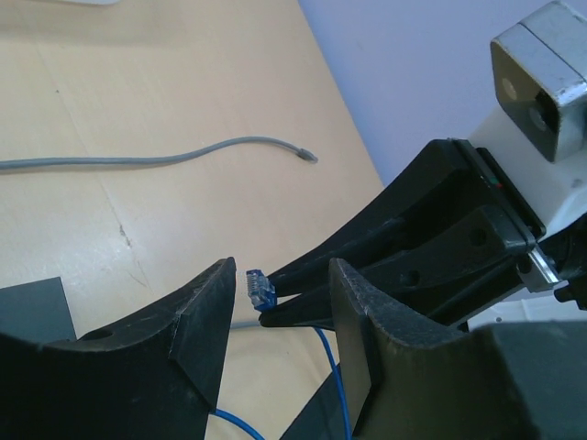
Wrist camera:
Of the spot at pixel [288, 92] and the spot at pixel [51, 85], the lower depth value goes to the spot at pixel [51, 85].
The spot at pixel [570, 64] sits 114 millimeters from the camera.
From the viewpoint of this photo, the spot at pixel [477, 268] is 141 millimeters away.
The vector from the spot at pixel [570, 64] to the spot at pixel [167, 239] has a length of 329 millimeters.
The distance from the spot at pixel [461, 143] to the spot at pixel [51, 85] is 342 millimeters.
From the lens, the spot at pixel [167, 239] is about 354 millimeters away.
